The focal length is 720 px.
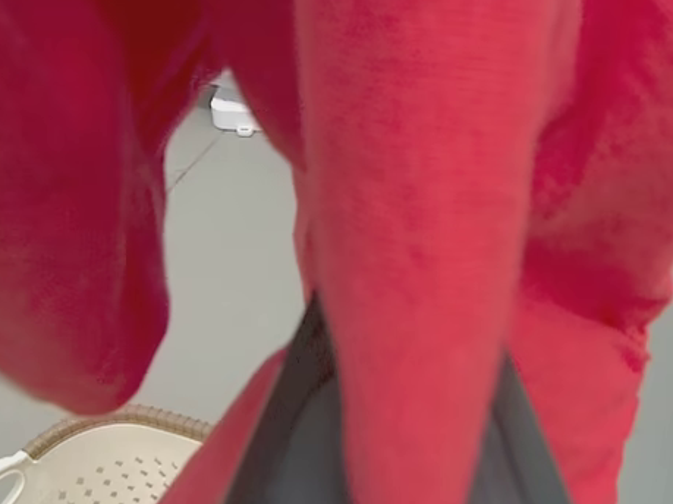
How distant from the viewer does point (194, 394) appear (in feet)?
2.160

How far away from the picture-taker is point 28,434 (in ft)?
2.115

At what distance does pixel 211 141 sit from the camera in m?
0.897

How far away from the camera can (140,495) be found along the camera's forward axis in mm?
528
